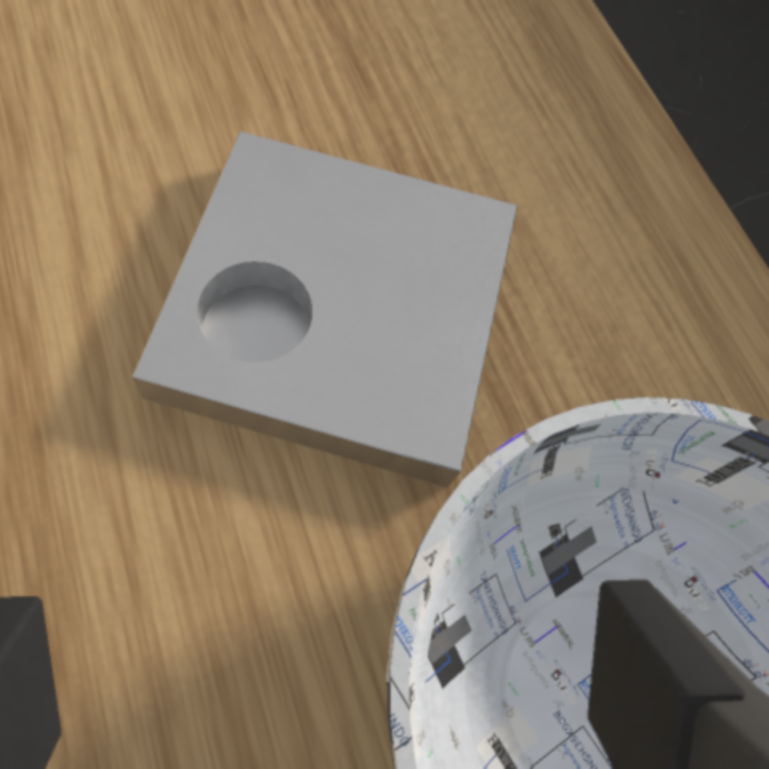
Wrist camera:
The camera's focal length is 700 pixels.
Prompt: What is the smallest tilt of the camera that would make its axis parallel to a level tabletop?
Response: approx. 65°

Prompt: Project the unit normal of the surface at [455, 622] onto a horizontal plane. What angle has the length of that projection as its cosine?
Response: approx. 43°

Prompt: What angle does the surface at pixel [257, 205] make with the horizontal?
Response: approx. 0°

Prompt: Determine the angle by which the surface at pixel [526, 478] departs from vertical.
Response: approx. 22°

